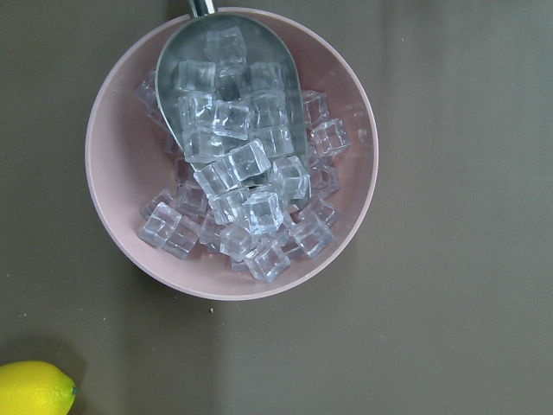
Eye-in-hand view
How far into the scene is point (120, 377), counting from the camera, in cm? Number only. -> 36.9
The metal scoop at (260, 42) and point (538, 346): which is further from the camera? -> point (538, 346)
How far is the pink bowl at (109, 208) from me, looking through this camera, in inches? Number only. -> 11.1
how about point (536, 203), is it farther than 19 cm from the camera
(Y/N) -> Y
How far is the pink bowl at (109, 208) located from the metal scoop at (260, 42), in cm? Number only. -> 15.6
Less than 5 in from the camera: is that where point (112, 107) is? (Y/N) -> N
